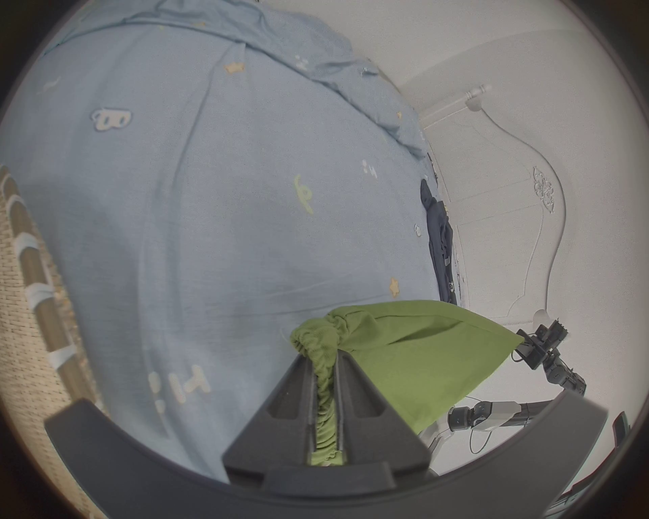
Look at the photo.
measured depth of the surface at (166, 266) = 10.6 cm
further back: the surface at (430, 118) or the surface at (237, 283) = the surface at (430, 118)
the surface at (237, 283)–the surface at (183, 341) distance = 6.5 cm
